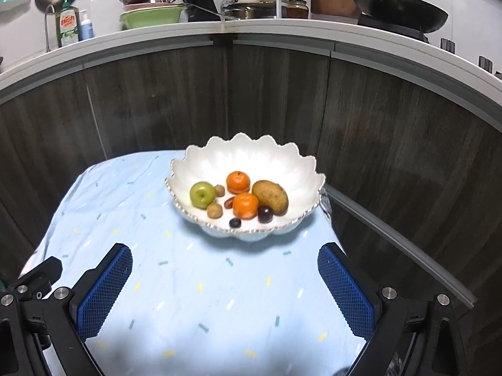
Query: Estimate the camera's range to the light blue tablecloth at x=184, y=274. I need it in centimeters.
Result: Approx. 31.2 centimeters.
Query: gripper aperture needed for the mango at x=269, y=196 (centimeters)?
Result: Approx. 4.7 centimeters.
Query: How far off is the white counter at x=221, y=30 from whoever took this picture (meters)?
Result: Approx. 0.596 meters.
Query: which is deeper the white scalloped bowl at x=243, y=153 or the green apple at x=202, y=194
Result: The white scalloped bowl.
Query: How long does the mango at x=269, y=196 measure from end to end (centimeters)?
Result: Approx. 7.3 centimeters.
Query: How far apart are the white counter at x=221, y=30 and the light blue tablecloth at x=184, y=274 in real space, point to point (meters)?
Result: Approx. 0.669 meters.
